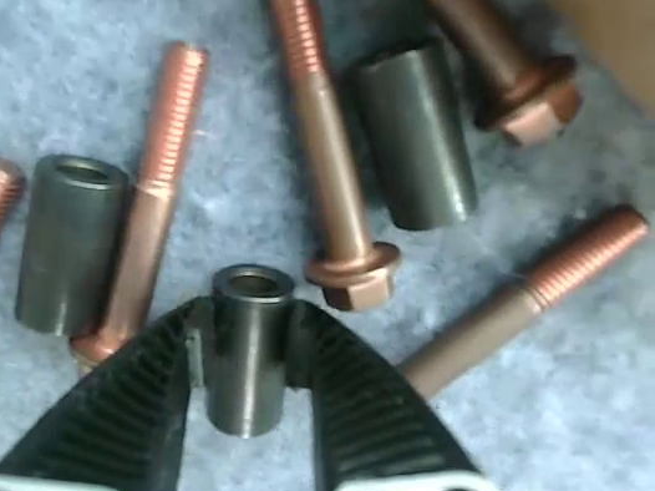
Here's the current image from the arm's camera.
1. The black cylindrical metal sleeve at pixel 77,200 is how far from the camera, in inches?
I'd say 4.2 inches.
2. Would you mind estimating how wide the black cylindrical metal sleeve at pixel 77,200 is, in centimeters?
Approximately 1.8 centimeters.
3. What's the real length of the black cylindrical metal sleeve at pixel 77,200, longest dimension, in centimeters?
3.6 centimeters end to end.
